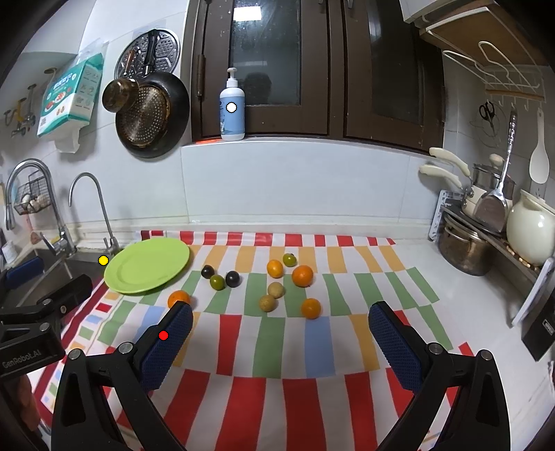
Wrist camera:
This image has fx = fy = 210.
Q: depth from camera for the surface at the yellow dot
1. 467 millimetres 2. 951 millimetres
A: 1
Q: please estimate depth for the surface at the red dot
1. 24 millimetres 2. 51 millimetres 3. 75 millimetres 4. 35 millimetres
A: 3
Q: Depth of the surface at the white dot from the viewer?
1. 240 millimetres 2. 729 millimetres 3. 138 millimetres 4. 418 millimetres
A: 4
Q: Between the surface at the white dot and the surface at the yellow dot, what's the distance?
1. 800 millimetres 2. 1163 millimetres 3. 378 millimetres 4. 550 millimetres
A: 4
